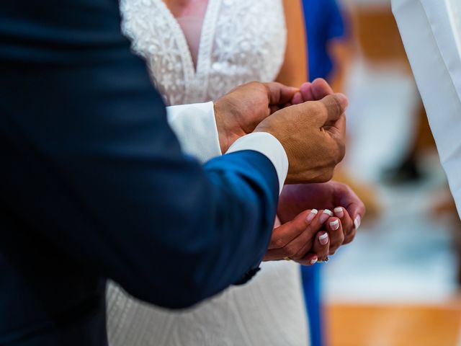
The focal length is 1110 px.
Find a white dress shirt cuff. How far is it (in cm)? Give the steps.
Pixel: (196, 129)
Opposite edges: (181, 105), (212, 157)
Size in the image = sqrt((212 - 181)**2 + (157 - 105)**2) = 61 px
True size ~ 6.5 cm
Depth = focal length * true size / size in the image = 1110 * 6.5 / 61 = 118.3 cm
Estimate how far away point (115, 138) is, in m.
0.891
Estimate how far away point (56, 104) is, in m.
0.886
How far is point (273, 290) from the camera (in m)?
1.489
